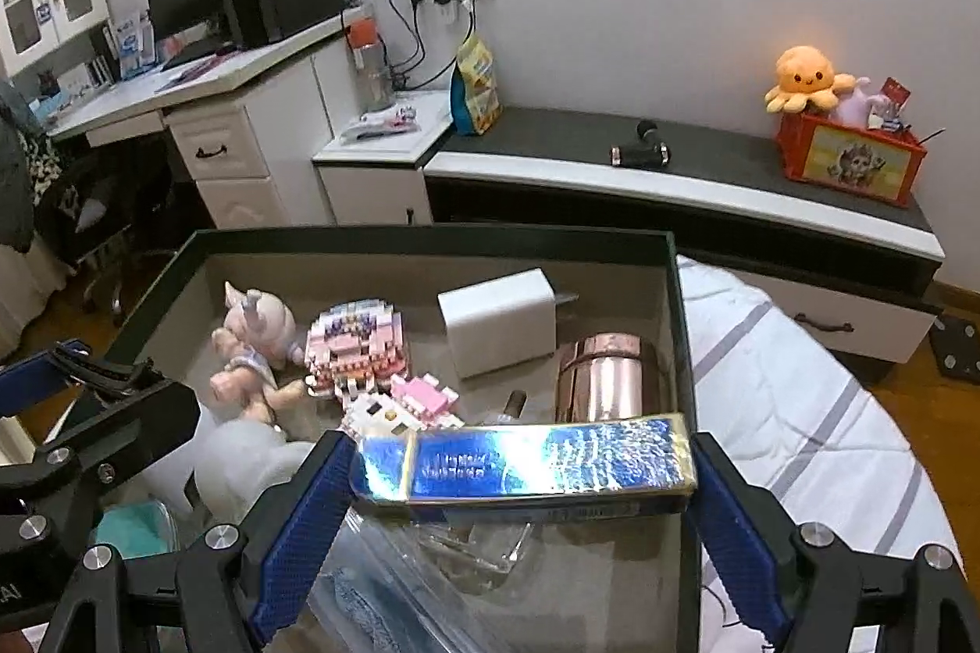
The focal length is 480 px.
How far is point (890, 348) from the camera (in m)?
0.90
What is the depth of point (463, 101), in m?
1.05
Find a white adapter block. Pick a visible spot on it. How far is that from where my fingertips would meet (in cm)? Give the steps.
Where the fingertips would meet: pixel (517, 446), depth: about 12.9 cm
White adapter block: pixel (503, 322), depth: about 21.2 cm
Forward = object depth - fingertip depth = 21.2 - 12.9 = 8.3 cm
Right of the fingertips: about -0.5 cm
Down from the fingertips: about -3.3 cm
Distance = sqrt(forward^2 + right^2 + down^2) = sqrt(8.3^2 + (-0.5)^2 + (-3.3)^2) = 8.9 cm
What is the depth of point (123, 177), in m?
1.25
